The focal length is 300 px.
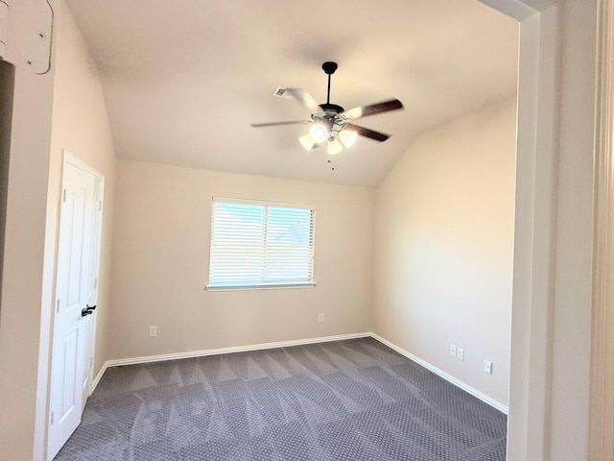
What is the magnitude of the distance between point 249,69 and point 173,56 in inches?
23.3

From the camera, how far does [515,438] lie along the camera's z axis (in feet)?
2.41

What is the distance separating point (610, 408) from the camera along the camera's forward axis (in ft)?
2.00

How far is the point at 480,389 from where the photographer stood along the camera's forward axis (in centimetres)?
310

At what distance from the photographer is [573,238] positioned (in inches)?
24.8

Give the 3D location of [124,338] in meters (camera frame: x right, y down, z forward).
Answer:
(-2.19, 1.30, 3.57)

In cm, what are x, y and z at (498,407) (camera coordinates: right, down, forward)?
(185, 171, 288)

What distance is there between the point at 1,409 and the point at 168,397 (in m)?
3.06

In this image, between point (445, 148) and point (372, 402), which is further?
point (445, 148)

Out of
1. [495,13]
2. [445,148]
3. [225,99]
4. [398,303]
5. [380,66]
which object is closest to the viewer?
[495,13]

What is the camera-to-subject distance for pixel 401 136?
12.8 ft

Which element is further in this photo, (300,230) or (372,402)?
(300,230)

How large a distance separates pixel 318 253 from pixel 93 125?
3.12 metres

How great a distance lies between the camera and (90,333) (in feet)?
9.16

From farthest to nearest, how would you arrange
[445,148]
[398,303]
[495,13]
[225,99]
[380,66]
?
[398,303]
[445,148]
[225,99]
[380,66]
[495,13]

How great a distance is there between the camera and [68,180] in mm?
2139

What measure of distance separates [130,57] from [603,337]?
3.09m

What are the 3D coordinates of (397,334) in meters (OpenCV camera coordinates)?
(1.31, 1.50, 4.29)

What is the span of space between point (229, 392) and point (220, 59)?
10.2 ft

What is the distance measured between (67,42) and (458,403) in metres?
4.35

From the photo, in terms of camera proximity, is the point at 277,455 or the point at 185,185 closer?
the point at 277,455

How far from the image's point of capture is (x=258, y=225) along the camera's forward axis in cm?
428

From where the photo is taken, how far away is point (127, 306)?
3.58 meters
